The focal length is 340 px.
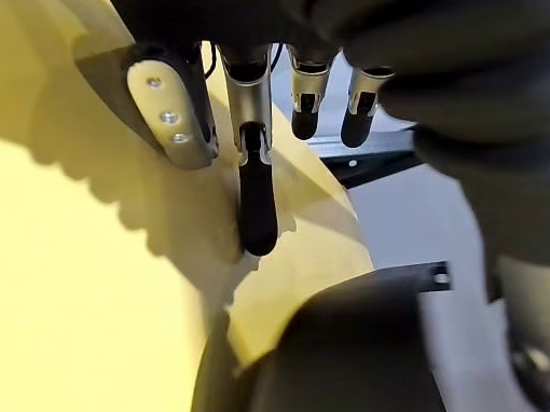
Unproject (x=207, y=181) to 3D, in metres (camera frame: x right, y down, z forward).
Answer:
(-0.025, -0.009, 0.123)

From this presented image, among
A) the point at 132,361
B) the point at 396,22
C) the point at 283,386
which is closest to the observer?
the point at 396,22

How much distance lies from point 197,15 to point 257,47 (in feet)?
0.060

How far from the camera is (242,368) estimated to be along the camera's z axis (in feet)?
0.358

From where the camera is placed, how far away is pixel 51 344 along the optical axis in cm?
6.3

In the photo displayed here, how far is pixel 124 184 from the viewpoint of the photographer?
9.0cm

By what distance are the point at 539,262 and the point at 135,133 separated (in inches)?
4.19

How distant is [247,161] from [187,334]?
5.9 cm

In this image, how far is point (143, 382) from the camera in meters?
0.076

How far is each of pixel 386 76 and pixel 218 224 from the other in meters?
0.083

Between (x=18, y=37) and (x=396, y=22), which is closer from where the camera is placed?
(x=396, y=22)

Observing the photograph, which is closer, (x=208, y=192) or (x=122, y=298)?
(x=122, y=298)

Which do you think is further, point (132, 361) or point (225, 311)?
point (225, 311)

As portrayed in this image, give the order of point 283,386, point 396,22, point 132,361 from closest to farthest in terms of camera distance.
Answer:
1. point 396,22
2. point 132,361
3. point 283,386

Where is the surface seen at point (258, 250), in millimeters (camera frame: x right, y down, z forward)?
(-6, 17, 128)

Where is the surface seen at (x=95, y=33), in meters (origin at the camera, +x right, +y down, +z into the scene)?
(-0.053, -0.051, 0.101)

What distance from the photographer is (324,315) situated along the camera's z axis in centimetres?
12.1

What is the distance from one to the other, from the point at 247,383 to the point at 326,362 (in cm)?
2.8

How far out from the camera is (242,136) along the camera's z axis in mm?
116

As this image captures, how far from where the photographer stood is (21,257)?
0.211 feet

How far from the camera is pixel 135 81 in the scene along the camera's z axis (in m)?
0.076

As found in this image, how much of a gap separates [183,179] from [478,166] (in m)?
0.083

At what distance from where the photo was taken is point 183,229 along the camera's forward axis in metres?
0.103
